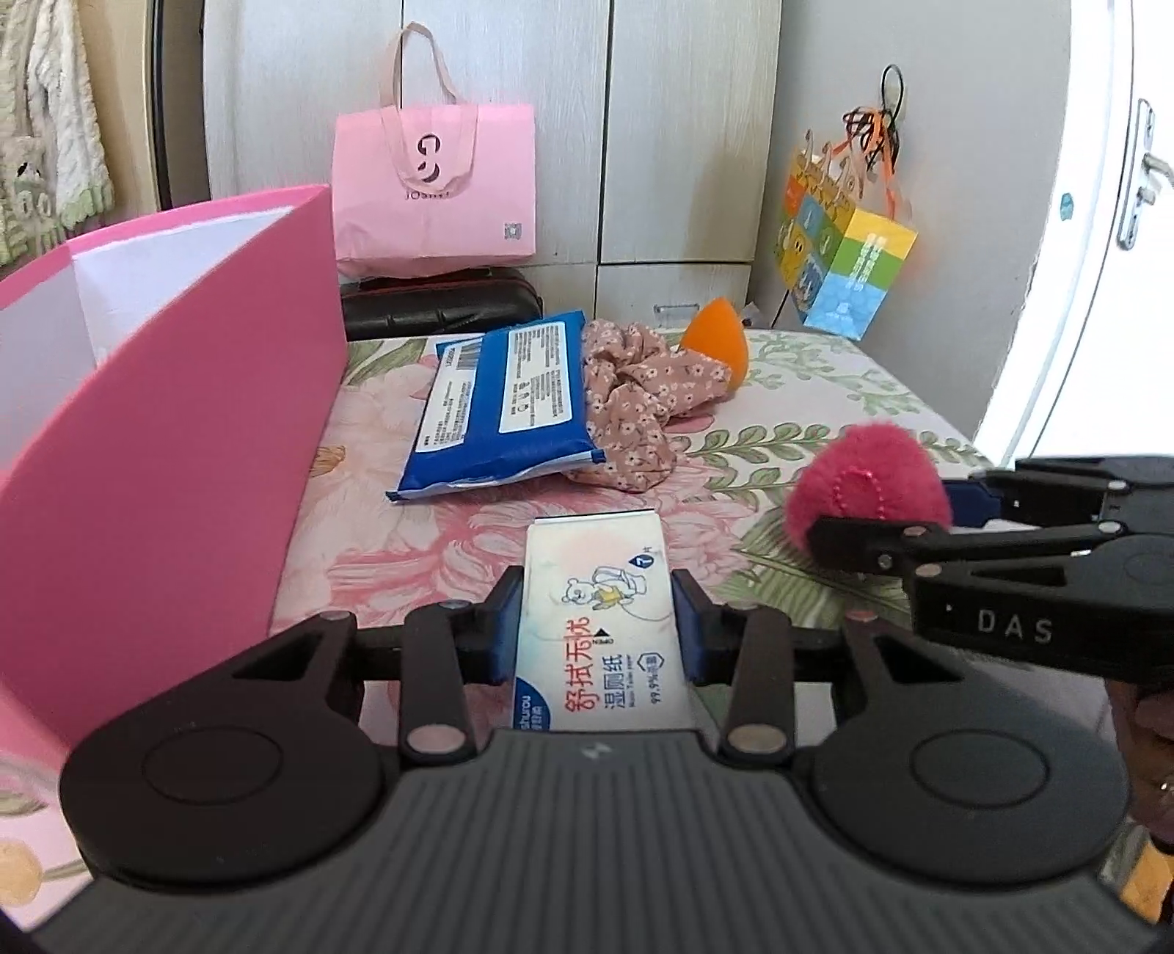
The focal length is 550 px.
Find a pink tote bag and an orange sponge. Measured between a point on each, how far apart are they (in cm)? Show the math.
Pink tote bag: pixel (434, 187), depth ≈ 71.7 cm
Orange sponge: pixel (715, 332), depth ≈ 28.0 cm
Gap in the image plane ≈ 44.4 cm
Depth gap = 71.7 − 28.0 = 43.7 cm
Total distance = √(gap in the image plane² + depth gap²) = √(44.4² + 43.7²) = 62.3 cm
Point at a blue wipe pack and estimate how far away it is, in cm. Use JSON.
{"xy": [507, 409], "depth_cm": 22.9}
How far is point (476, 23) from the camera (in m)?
0.671
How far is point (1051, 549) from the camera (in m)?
0.102
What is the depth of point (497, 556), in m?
0.194
